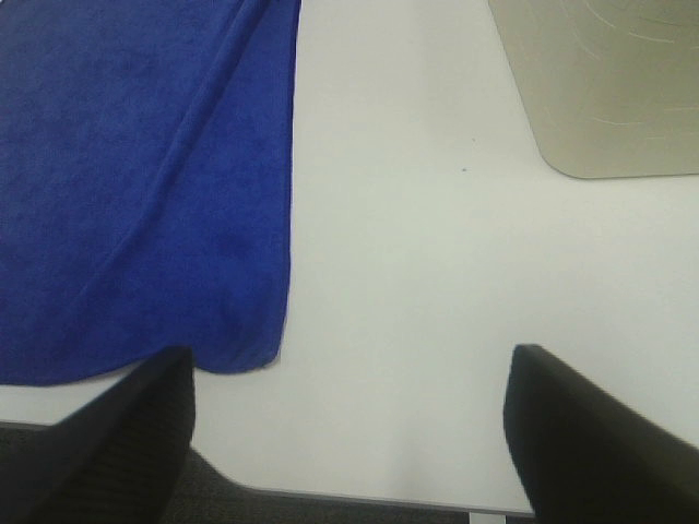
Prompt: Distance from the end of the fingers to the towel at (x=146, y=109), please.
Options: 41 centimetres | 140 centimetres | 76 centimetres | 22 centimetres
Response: 41 centimetres

